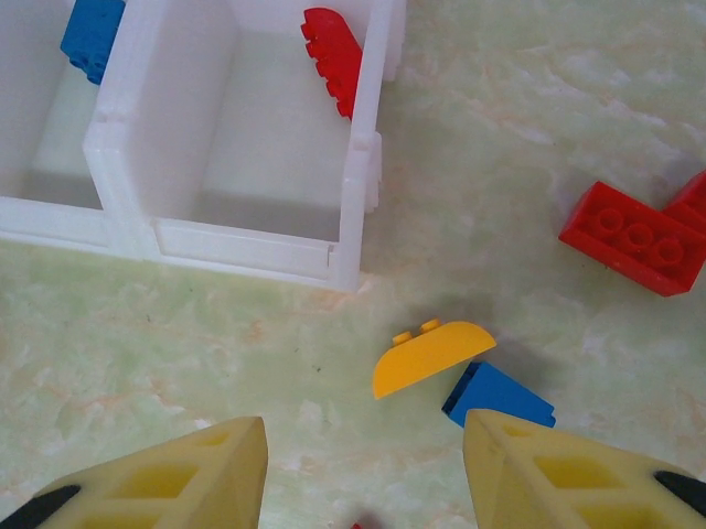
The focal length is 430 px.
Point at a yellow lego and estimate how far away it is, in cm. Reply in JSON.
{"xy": [442, 346], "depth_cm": 20.7}
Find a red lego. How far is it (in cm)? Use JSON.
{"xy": [629, 236], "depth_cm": 22.4}
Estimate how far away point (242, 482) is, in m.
0.077
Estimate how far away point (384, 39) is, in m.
0.195
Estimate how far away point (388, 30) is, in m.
0.195
